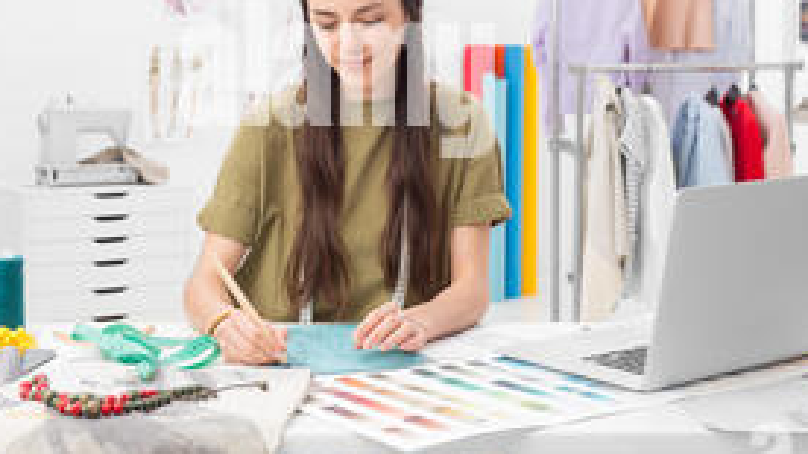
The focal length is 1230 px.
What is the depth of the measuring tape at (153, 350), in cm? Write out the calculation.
Opposite edges: (69, 334), (218, 357)
Actual size ≈ 20.6 cm
Size in the image = sqrt((218 - 69)^2 + (357 - 334)^2) = 151 px
Distance = focal length * actual size / size in the image = 1230 * 20.6 / 151 = 167.8 cm
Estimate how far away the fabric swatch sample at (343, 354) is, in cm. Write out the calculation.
Opposite edges: (286, 357), (422, 357)
Actual size ≈ 18.8 cm
Size in the image = 422 - 286 = 136 px
Distance = focal length * actual size / size in the image = 1230 * 18.8 / 136 = 170.0 cm
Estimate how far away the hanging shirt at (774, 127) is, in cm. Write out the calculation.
Opposite edges: (757, 88), (776, 178)
Actual size ≈ 29.6 cm
Size in the image = sqrt((776 - 757)^2 + (178 - 88)^2) = 92 px
Distance = focal length * actual size / size in the image = 1230 * 29.6 / 92 = 395.7 cm
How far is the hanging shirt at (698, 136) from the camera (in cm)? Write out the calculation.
Opposite edges: (695, 95), (704, 186)
Actual size ≈ 28.5 cm
Size in the image = sqrt((704 - 695)^2 + (186 - 95)^2) = 91 px
Distance = focal length * actual size / size in the image = 1230 * 28.5 / 91 = 385.2 cm
